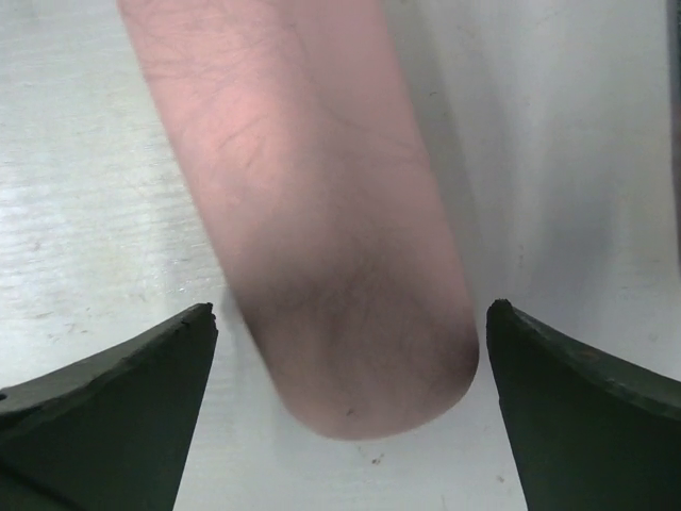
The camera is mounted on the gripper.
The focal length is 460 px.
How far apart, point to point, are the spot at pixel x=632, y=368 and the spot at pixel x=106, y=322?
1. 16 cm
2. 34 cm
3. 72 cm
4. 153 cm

1

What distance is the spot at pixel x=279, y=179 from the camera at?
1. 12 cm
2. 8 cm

1

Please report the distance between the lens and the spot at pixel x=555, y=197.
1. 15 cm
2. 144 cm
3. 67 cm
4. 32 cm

1

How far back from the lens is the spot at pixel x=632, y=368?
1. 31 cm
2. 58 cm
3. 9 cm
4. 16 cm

3

